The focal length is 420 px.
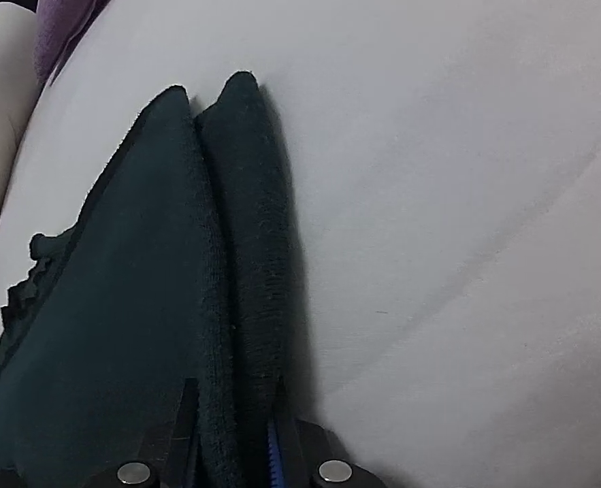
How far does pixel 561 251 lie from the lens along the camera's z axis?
6.7 centimetres

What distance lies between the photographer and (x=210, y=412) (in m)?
0.098

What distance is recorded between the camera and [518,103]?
82 millimetres

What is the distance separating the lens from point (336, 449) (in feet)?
0.280

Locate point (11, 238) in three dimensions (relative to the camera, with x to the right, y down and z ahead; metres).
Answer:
(-0.318, -0.014, 0.390)

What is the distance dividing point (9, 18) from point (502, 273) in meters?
1.047

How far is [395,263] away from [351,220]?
1.8cm

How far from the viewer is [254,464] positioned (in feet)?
0.297

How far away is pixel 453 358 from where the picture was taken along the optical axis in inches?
2.96

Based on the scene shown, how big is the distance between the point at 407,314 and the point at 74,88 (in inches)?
17.64

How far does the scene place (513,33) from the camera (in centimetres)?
8.7

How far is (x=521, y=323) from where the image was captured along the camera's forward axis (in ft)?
0.224

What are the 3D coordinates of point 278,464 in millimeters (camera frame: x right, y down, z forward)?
(-3, 45, 78)

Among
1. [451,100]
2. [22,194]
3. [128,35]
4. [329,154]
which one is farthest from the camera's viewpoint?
[22,194]

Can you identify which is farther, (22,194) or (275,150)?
(22,194)

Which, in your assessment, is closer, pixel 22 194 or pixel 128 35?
pixel 128 35

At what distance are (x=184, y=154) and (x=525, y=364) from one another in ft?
0.447

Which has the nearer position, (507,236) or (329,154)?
(507,236)

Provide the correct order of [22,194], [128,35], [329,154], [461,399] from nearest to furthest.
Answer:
1. [461,399]
2. [329,154]
3. [128,35]
4. [22,194]

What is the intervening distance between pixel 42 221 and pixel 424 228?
1.050 feet

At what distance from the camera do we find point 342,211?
0.106m

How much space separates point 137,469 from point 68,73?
565mm

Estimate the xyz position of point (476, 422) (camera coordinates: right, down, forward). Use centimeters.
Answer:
(3.3, 3.1, 6.8)
